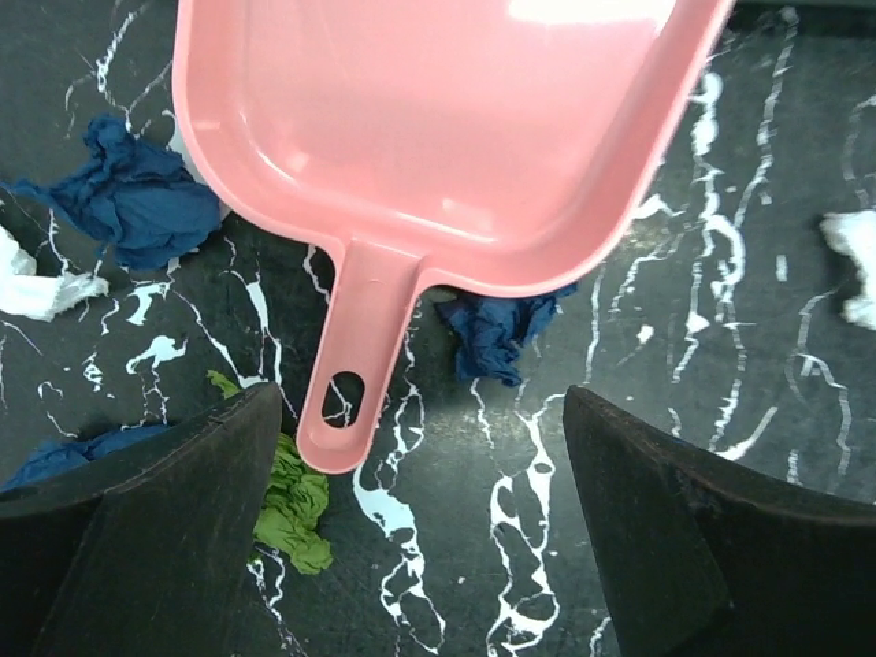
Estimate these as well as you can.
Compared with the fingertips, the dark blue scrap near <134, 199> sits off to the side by 9.1 cm left.
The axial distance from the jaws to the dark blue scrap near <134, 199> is 5.8 cm.
